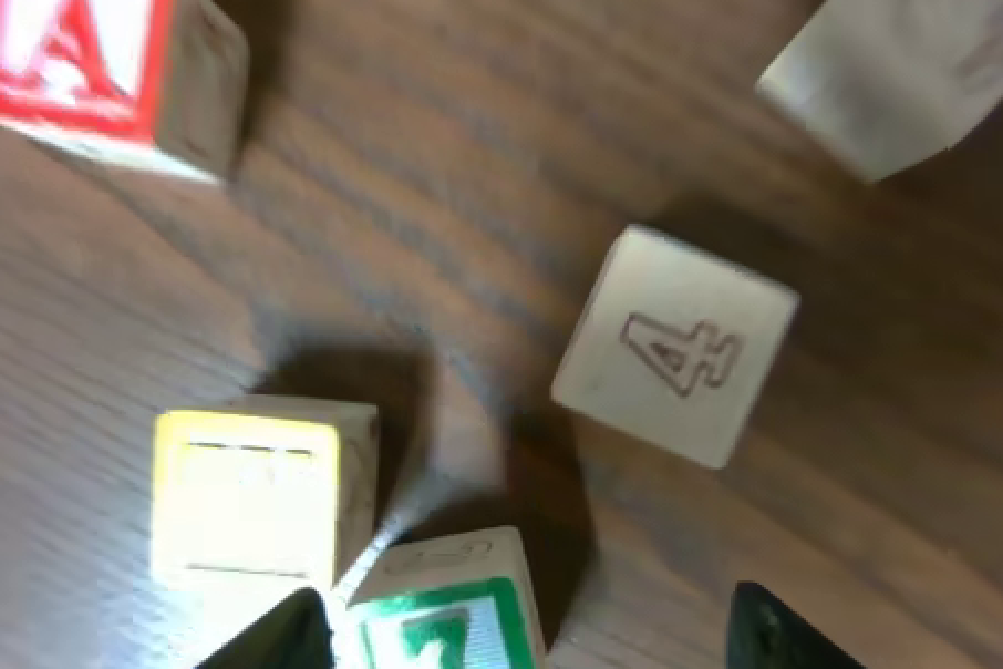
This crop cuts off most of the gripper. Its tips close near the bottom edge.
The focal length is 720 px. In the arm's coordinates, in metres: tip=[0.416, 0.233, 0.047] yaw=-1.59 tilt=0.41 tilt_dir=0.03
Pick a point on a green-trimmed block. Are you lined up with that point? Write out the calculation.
Green-trimmed block: at (446, 608)
Where the gripper would land: (518, 596)
Offset right in the image ≈ -0.012 m
Offset up in the image ≈ -0.002 m
Image right, in the arm's axes = (cos(yaw), sin(yaw)) = (cos(-1.59), sin(-1.59)) = (-0.019, -1.000)
Image up, in the arm's axes = (-sin(yaw), cos(yaw)) = (1.000, -0.019)
Move = offset right * image right + offset up * image up = -0.012 * (-0.019, -1.000) + (-0.002) * (1.000, -0.019) = (-0.002, 0.012) m
New position = tip + move = (0.416, 0.233) + (-0.002, 0.012) = (0.414, 0.245) m
Distance to move = sqrt((-0.002)^2 + 0.012^2) = 0.012 m
Lined up (within 0.02 m)? 0.012 < 0.02, so yes
